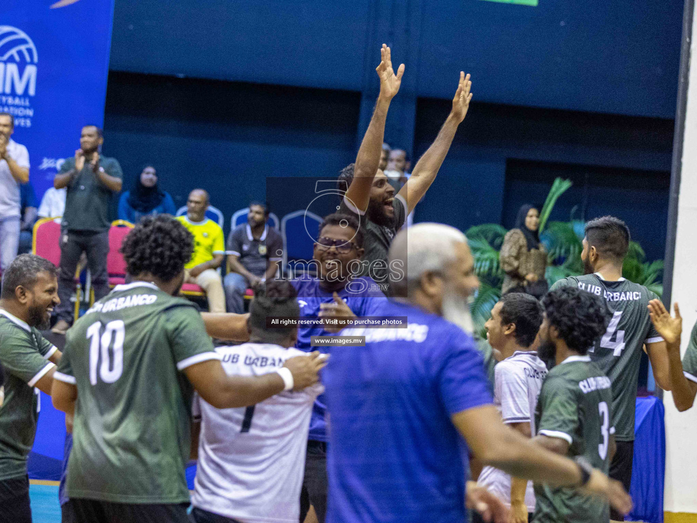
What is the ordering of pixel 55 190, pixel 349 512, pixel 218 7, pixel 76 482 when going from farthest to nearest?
1. pixel 218 7
2. pixel 55 190
3. pixel 76 482
4. pixel 349 512

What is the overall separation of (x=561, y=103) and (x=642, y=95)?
1.39 meters

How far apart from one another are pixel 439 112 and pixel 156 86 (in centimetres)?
492

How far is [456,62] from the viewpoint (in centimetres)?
2684

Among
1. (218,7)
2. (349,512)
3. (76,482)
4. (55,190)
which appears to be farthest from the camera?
(218,7)

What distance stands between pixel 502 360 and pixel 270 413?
9.08 ft

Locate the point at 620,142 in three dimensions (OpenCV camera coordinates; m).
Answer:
(4.78, -2.10, 27.90)

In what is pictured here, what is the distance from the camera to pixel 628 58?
27.1 metres

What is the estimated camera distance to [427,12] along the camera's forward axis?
26745 mm

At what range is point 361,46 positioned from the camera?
26768 mm

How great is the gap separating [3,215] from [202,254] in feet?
9.27

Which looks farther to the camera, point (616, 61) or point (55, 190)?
point (616, 61)

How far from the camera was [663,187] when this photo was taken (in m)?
28.2

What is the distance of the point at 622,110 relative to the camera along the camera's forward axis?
89.2 ft

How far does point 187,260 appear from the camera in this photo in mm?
6737

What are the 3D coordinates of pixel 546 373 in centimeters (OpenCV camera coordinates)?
(104, 59, 834)

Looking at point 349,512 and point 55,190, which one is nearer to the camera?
point 349,512

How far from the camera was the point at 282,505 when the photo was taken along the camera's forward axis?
657 cm

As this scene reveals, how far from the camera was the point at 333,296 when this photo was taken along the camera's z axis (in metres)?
7.68

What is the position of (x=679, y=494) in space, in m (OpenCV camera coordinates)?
(3.09, 2.17, 14.77)

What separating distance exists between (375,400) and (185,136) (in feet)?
74.9

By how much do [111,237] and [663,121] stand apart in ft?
36.1
